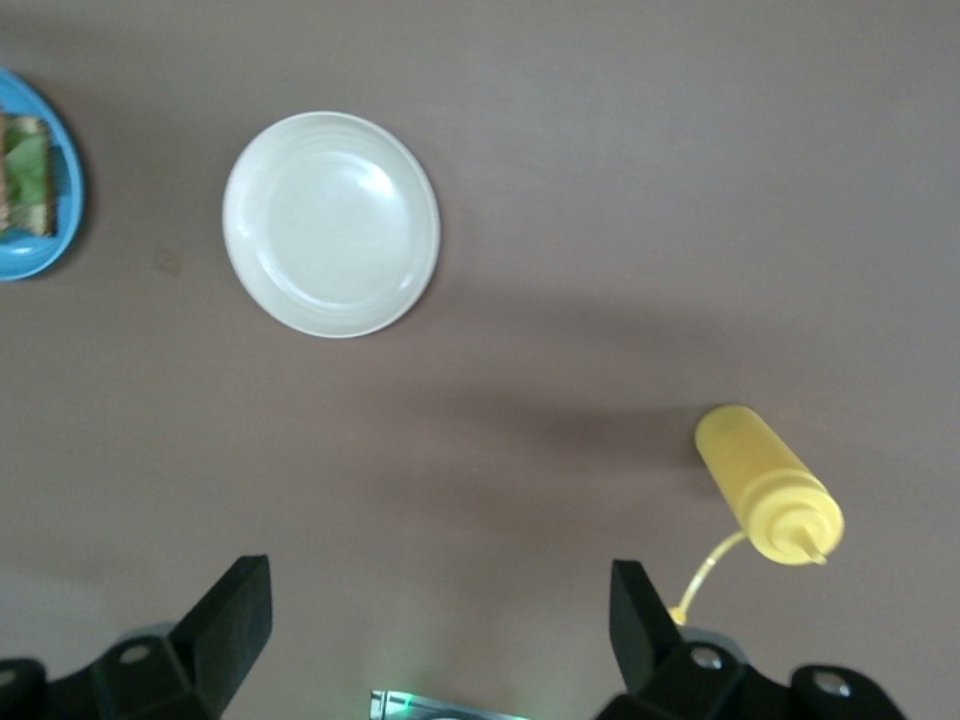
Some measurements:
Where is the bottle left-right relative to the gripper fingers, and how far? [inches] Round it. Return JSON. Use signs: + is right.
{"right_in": 8}
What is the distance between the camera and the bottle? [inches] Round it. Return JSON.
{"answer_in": 16}
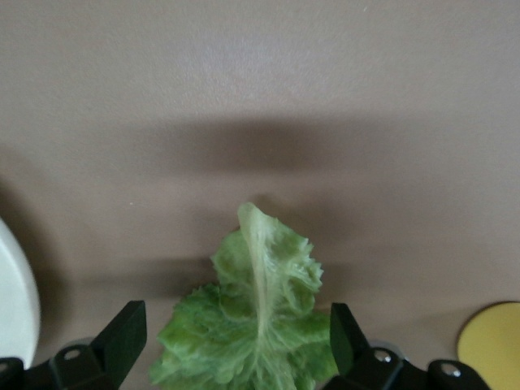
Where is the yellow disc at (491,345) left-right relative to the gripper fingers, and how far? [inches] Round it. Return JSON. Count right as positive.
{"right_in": 6}
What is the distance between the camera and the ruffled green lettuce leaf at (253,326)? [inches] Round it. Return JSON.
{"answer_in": 7}
